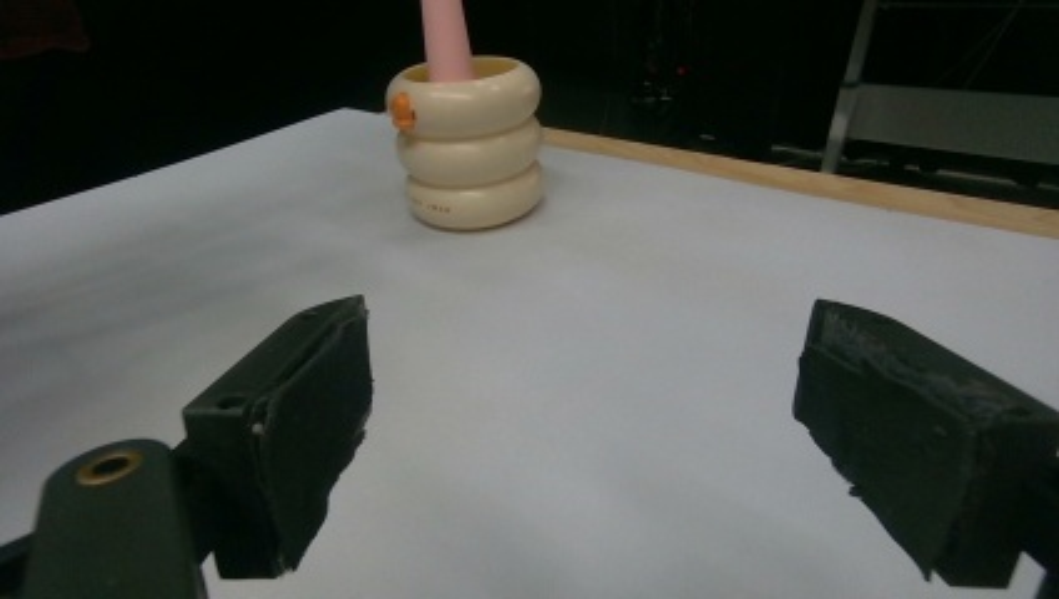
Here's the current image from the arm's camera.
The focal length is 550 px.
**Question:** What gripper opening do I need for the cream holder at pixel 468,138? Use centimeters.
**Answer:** 9.5

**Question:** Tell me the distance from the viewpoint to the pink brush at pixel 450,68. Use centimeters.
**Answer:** 35.1

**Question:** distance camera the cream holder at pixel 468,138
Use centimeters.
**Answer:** 34.1

